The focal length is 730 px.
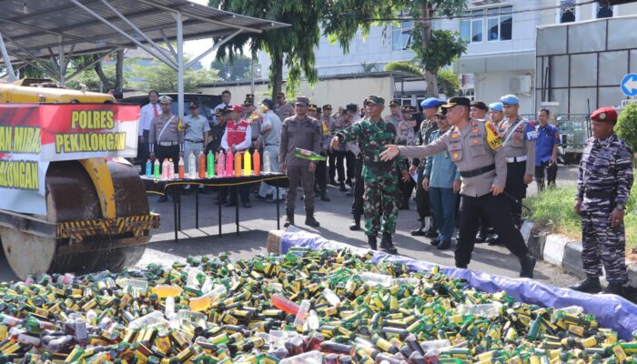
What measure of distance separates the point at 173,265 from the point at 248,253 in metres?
2.78

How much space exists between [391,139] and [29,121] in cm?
419

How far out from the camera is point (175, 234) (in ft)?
32.6

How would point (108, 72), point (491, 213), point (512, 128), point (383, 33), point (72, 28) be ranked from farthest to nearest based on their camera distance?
point (108, 72), point (383, 33), point (72, 28), point (512, 128), point (491, 213)

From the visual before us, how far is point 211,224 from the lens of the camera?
1146 cm

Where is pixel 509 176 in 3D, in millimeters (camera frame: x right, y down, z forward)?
(2547, -79, 9805)

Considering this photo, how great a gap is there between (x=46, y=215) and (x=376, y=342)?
414cm

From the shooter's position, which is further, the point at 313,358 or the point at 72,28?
the point at 72,28

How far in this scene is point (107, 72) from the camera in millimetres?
48875

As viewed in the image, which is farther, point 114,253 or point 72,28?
point 72,28

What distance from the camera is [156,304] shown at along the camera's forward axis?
530cm

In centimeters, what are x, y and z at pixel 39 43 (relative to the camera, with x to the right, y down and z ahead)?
(-732, -364, 1927)

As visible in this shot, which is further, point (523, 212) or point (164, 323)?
point (523, 212)

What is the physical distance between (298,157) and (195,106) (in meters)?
4.10

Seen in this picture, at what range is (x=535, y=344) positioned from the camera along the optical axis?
15.1 feet

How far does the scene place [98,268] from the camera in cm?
774

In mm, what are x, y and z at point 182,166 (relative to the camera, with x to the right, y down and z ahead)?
(-1840, -203, 9930)

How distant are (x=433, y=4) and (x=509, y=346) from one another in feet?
65.3

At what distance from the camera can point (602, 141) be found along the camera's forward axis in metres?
7.09

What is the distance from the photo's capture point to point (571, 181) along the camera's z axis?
18.0 meters

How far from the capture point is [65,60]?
1908cm

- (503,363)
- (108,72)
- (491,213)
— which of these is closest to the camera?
(503,363)

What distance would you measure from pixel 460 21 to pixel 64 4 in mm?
38246
